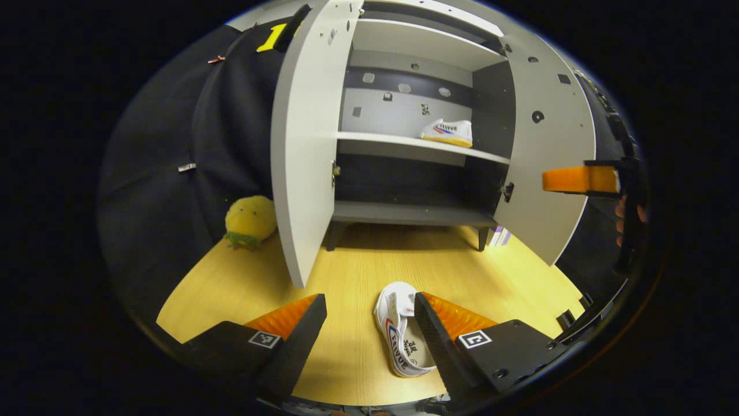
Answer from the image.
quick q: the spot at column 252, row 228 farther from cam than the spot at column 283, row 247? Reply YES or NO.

YES

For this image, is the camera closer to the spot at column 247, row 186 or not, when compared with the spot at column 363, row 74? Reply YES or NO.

NO

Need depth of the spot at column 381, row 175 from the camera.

65.5 cm

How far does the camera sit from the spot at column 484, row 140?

48.6 cm

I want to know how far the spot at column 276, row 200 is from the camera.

16.3 cm

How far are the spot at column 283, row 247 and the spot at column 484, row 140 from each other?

64.6 cm

